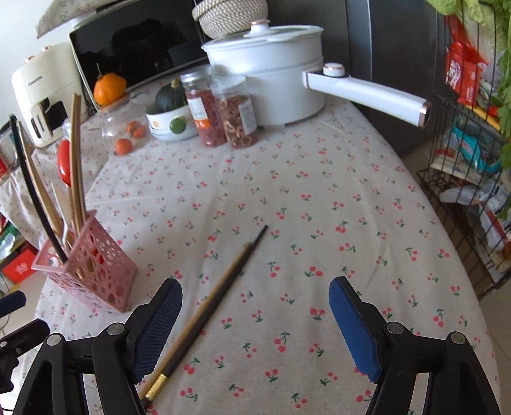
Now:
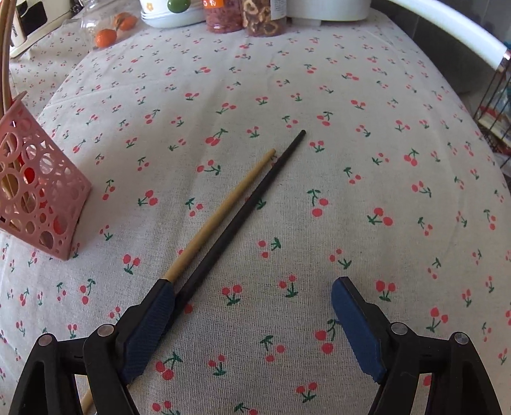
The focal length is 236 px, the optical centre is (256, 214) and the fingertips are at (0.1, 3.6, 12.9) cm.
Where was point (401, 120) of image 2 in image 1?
[337, 201]
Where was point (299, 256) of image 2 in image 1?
[263, 299]
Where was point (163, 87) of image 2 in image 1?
[177, 199]
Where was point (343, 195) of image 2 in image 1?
[289, 262]
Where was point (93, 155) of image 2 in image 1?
[135, 247]
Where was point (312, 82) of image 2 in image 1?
[275, 186]
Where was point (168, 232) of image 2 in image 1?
[190, 292]
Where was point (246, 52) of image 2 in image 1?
[230, 166]
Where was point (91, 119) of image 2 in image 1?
[128, 220]
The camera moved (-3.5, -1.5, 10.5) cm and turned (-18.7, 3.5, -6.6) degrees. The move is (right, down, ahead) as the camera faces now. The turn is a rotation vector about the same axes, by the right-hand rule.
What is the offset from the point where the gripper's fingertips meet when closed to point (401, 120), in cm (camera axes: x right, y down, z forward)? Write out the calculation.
Same point in image 1: (337, 201)
Lens distortion: too large to triangulate
Estimated depth: about 16.7 cm
Right of the camera: about 12.8 cm
Down from the camera: about -8.3 cm
Offset = (right, down, depth) - fingertips = (12.8, -8.3, 16.7) - (0.1, 3.6, 12.9) = (12.7, -11.9, 3.8) cm
Would closing now pinch that exact spot? no
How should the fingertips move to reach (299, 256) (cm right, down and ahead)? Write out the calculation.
Same point in image 1: (263, 299)
Lens distortion: small
Without the rotation = (263, 299) rotated by (18.7, -3.5, 6.6) degrees = (244, 218)
Parallax in x = 244 - 299 = -55 px
Pixels from centre = 244 - 256 = -12 px
Depth = (focal length * move right - pixels from centre * move ahead) / parallax = (236 * (-3.5) - (-12) * 10.5) / (-55) = (-826 - (-126)) / (-55) = -700 / (-55) = 12.7 cm
Right of the camera = (x - centre x) * depth / focal length = (299 - 256) * 12.7 / 236 = 2.3 cm
Down from the camera = (y - centre y) * depth / focal length = (256 - 214) * 12.7 / 236 = 2.3 cm
Offset = (right, down, depth) - fingertips = (2.3, 2.3, 12.7) - (0.1, 3.6, 12.9) = (2.2, -1.3, -0.2) cm
Would closing now pinch that exact spot? maybe
